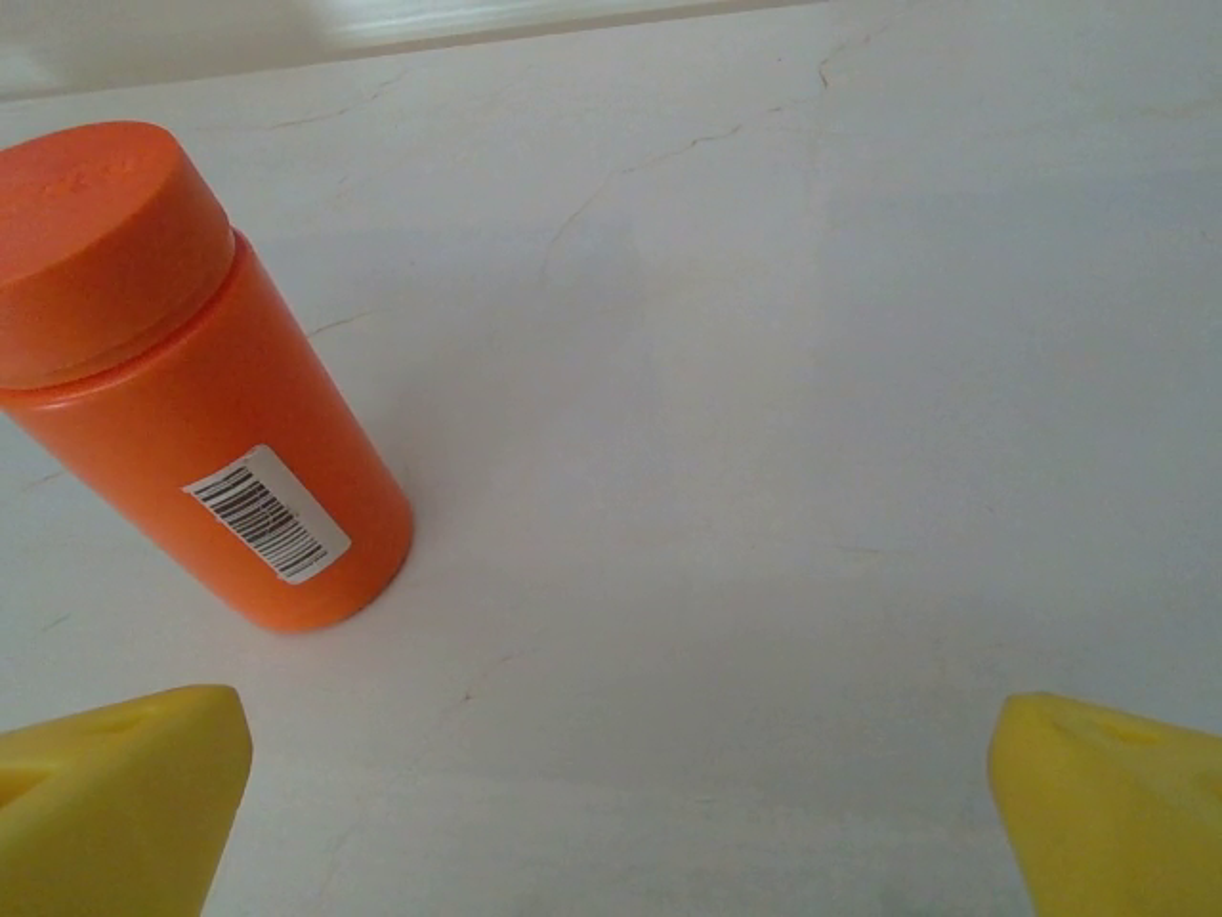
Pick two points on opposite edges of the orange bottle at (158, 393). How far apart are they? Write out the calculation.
Actual size ≈ 4.7 cm
Opposite edges: (58, 455), (289, 313)
Size in pixels = √((289 − 58)² + (455 − 313)²) = 271 px
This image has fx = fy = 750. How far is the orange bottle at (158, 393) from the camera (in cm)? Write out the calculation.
Depth = focal length × actual size / size in pixels = 750 × 4.7 / 271 = 13.0 cm
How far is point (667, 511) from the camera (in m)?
0.191
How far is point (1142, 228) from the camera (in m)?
0.227
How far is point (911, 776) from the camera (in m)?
0.144
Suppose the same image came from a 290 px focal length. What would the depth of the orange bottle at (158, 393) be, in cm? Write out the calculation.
Depth = focal length × actual size / size in pixels = 290 × 4.7 / 271 = 5.0 cm
